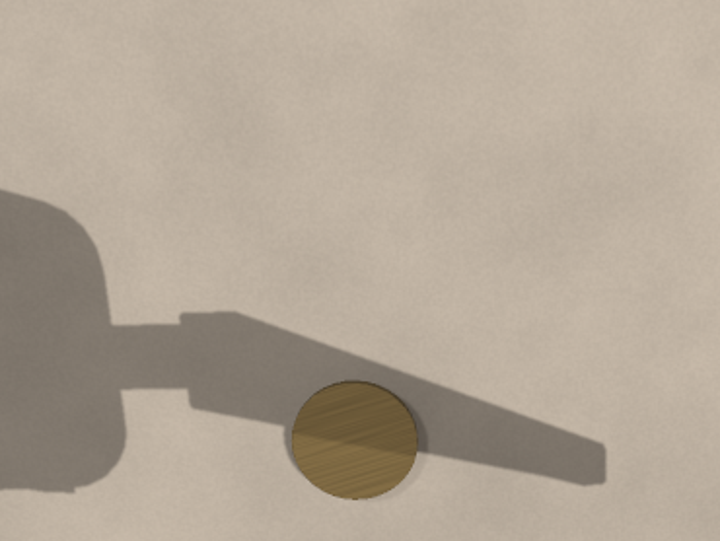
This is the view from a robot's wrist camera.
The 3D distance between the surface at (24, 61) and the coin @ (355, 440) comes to 92 mm.
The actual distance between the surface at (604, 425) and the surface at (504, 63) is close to 73 mm.
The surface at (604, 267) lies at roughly 161 mm from the camera.
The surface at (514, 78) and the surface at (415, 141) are 21 mm apart.
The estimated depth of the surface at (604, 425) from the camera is 168 mm.
